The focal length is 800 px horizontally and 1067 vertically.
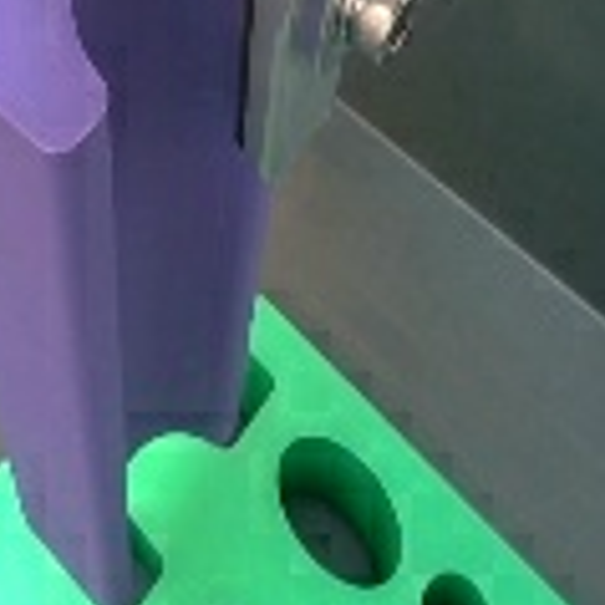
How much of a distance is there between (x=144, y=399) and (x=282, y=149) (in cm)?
9.2

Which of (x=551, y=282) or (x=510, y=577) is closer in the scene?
(x=510, y=577)

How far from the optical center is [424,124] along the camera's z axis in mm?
455

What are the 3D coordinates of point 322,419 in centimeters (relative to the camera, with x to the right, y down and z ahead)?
(0.7, 3.7, 35.3)

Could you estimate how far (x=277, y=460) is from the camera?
0.344 m

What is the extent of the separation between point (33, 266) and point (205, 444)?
0.236m

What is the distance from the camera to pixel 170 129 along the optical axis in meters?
0.143

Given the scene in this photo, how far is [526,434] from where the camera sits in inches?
16.42

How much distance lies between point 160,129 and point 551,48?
0.934 ft

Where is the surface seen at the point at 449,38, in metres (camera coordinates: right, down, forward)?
(0.073, -0.101, 0.415)

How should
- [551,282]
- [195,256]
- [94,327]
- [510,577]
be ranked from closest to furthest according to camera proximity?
[94,327]
[195,256]
[510,577]
[551,282]

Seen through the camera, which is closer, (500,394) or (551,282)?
(500,394)

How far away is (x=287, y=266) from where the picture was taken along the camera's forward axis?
0.438 meters

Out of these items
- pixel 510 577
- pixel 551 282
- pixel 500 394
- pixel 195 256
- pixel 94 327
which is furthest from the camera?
pixel 551 282

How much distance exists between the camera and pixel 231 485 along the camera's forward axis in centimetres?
33.8

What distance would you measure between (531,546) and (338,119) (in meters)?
0.202

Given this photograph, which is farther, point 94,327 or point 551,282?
point 551,282

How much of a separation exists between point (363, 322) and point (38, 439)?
0.285 metres

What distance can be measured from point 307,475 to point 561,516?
0.397ft

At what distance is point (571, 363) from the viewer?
17.10 inches

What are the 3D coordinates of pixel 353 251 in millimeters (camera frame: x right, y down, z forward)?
(26, -21, 446)

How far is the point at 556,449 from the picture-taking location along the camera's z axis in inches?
16.37

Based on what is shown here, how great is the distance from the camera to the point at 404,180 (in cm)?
46.7
